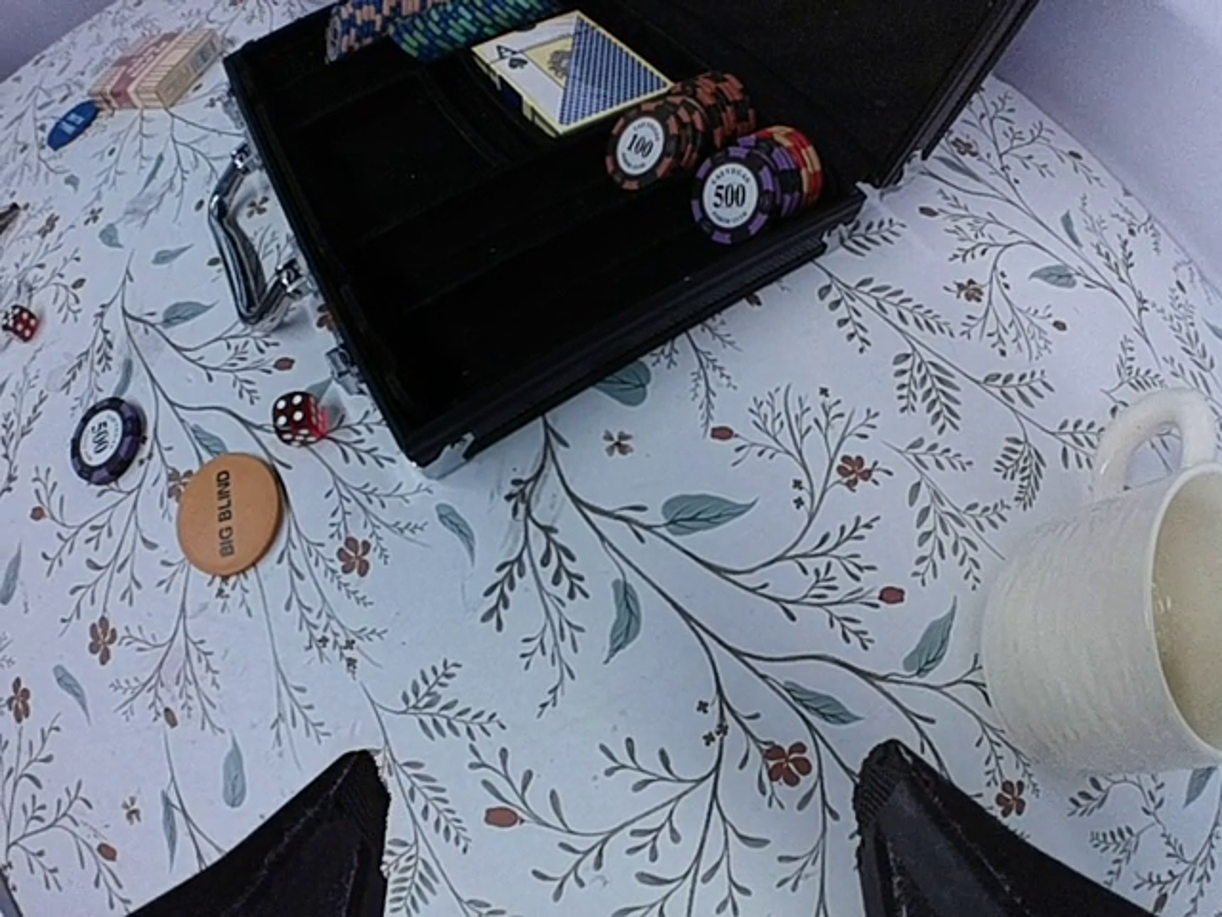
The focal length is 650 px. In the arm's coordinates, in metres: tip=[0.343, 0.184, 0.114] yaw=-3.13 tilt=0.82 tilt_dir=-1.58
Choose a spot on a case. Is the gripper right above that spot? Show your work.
Case: at (482, 262)
Going straight down, the gripper lands at: (616, 746)
Offset right in the image ≈ -0.051 m
Offset up in the image ≈ 0.181 m
Image right, in the arm's axes = (cos(yaw), sin(yaw)) = (cos(-3.13), sin(-3.13)) = (-1.000, -0.012)
Image up, in the arm's axes = (-sin(yaw), cos(yaw)) = (0.012, -1.000)
Move = offset right · image right + offset up · image up = -0.051 · (-1.000, -0.012) + 0.181 · (0.012, -1.000) = (0.053, -0.180) m
Target = tip + move = (0.343, 0.184) + (0.053, -0.180) = (0.396, 0.004) m
Distance to move = √(0.053² + (-0.180)²) = 0.188 m
Lined up (within 0.02 m)? 0.188 ≥ 0.02, so no
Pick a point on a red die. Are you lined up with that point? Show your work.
Red die: at (298, 419)
Going straight down, the gripper lands at: (616, 746)
Offset right in the image ≈ -0.114 m
Offset up in the image ≈ 0.110 m
Image right, in the arm's axes = (cos(yaw), sin(yaw)) = (cos(-3.13), sin(-3.13)) = (-1.000, -0.012)
Image up, in the arm's axes = (-sin(yaw), cos(yaw)) = (0.012, -1.000)
Move = offset right · image right + offset up · image up = -0.114 · (-1.000, -0.012) + 0.110 · (0.012, -1.000) = (0.115, -0.109) m
Target = tip + move = (0.343, 0.184) + (0.115, -0.109) = (0.458, 0.075) m
Distance to move = √(0.115² + (-0.109)²) = 0.158 m
Lined up (within 0.02 m)? 0.158 ≥ 0.02, so no
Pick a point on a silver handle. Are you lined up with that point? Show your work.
Silver handle: at (260, 300)
Going straight down, the gripper lands at: (616, 746)
Offset right in the image ≈ -0.143 m
Offset up in the image ≈ 0.163 m
Image right, in the arm's axes = (cos(yaw), sin(yaw)) = (cos(-3.13), sin(-3.13)) = (-1.000, -0.012)
Image up, in the arm's axes = (-sin(yaw), cos(yaw)) = (0.012, -1.000)
Move = offset right · image right + offset up · image up = -0.143 · (-1.000, -0.012) + 0.163 · (0.012, -1.000) = (0.145, -0.161) m
Target = tip + move = (0.343, 0.184) + (0.145, -0.161) = (0.488, 0.023) m
Distance to move = √(0.145² + (-0.161)²) = 0.217 m
Lined up (within 0.02 m)? 0.217 ≥ 0.02, so no
